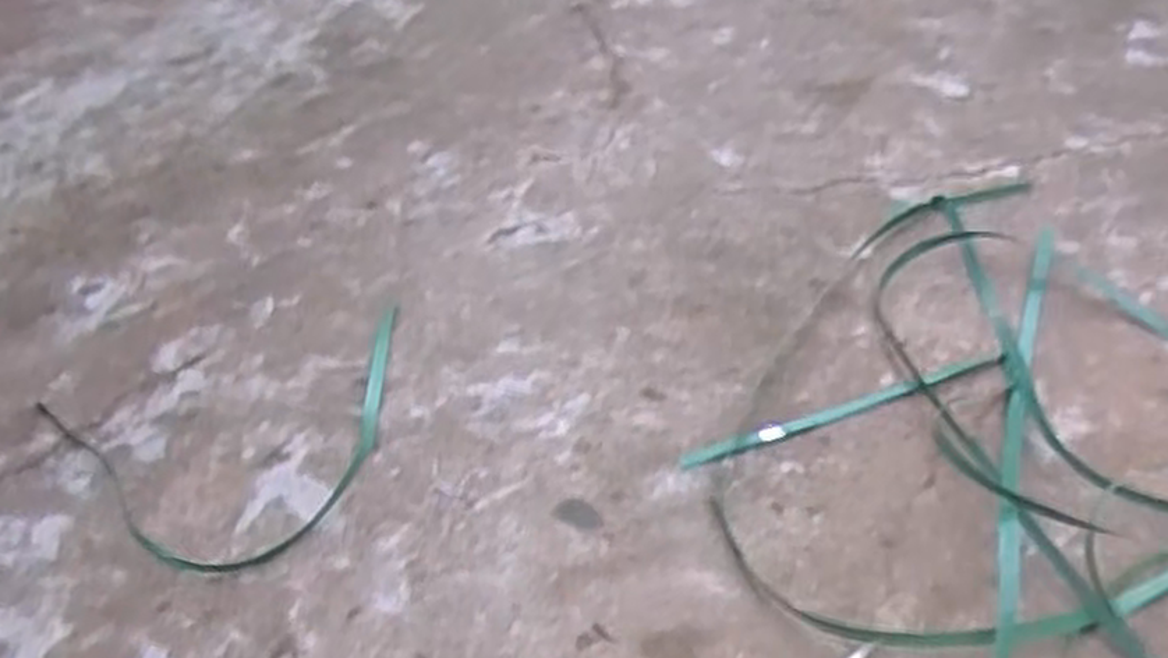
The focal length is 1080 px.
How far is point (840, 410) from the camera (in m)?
1.19
